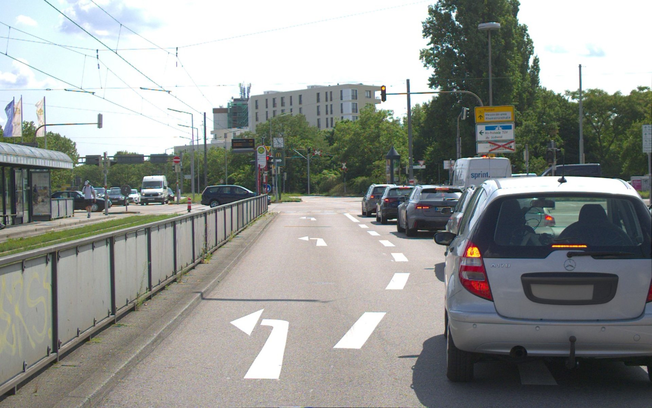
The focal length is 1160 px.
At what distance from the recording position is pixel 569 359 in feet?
26.4

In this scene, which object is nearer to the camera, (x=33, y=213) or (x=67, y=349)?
(x=67, y=349)

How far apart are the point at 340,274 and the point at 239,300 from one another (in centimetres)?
458

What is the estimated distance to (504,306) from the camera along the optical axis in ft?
26.8

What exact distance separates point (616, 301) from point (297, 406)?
2351 mm

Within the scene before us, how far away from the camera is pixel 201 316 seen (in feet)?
43.5

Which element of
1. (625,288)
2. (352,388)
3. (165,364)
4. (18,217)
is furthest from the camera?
(18,217)

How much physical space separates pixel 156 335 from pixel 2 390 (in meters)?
3.77

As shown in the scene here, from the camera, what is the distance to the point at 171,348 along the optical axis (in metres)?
10.7

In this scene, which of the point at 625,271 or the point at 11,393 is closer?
the point at 11,393

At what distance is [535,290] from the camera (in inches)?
321

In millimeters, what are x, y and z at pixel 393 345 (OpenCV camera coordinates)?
(664, 1380, 11084)

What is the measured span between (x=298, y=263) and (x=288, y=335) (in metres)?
10.3

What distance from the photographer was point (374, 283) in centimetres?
1781

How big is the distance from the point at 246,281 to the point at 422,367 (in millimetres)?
8581

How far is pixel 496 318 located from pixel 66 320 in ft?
11.0

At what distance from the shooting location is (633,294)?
8.06 meters

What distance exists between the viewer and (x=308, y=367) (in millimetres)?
9770

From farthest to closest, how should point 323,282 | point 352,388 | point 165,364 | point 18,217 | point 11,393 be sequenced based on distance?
1. point 18,217
2. point 323,282
3. point 165,364
4. point 352,388
5. point 11,393

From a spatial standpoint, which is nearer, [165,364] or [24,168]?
[165,364]

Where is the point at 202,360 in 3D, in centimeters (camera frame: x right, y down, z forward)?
(-104, 137, 1000)

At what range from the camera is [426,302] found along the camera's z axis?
15.0m

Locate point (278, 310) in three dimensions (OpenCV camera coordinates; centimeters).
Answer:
(-55, 132, 1399)
